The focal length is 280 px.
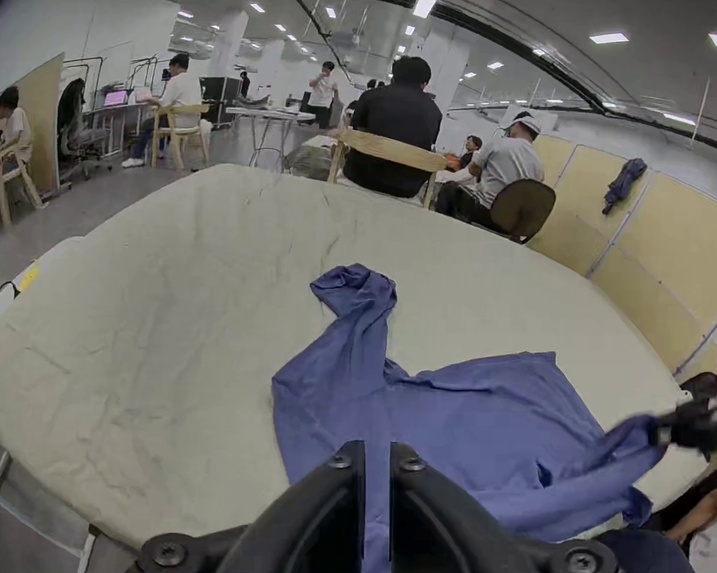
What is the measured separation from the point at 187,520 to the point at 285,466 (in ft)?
0.379

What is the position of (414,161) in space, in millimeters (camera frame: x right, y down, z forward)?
(238, -556, 1159)

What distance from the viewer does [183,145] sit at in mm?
2612

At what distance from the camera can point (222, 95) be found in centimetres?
482.4

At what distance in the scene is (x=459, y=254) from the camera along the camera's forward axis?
803mm

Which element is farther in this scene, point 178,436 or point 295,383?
point 295,383

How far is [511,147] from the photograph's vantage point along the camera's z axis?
1454mm

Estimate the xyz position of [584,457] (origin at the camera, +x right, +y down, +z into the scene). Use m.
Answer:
(0.354, 0.261, 0.286)

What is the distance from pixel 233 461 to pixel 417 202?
1413mm

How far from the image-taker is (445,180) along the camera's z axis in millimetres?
2027

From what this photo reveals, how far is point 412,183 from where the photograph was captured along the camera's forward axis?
4.365 feet

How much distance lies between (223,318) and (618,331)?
1244 millimetres

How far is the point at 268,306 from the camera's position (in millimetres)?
420

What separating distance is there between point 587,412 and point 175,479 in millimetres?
637

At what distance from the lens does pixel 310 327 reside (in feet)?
1.332

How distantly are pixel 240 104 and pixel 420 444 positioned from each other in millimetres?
1787

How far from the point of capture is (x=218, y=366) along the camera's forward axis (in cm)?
31.1

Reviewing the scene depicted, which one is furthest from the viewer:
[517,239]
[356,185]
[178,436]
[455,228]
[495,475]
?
[517,239]

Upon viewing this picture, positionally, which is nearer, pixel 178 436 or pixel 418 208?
pixel 178 436

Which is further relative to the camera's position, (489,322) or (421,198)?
(421,198)

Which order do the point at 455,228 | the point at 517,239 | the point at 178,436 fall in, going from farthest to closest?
the point at 517,239 → the point at 455,228 → the point at 178,436

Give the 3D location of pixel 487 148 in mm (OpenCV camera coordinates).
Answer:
(799, -911, 1556)

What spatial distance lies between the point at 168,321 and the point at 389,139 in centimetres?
109.3
